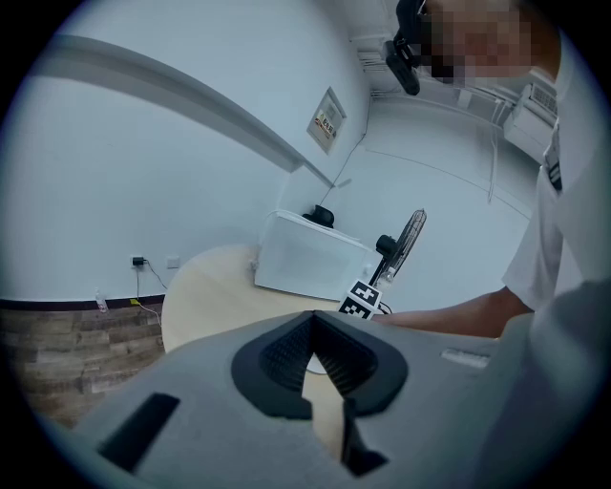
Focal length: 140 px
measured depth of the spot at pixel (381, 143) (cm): 156.1
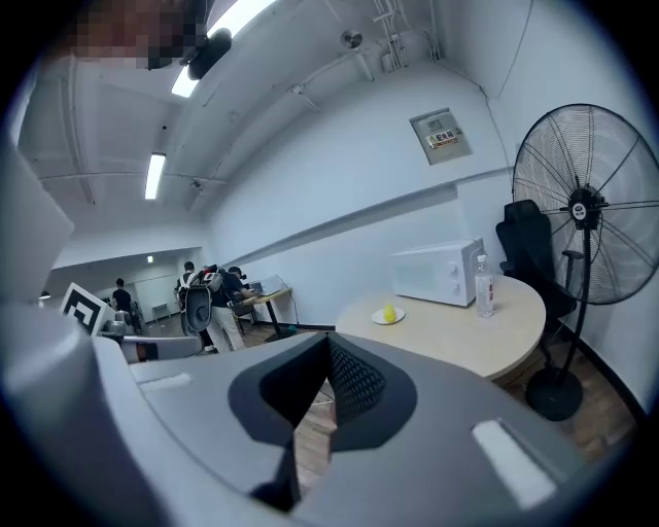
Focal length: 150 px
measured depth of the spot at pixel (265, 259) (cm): 269.1
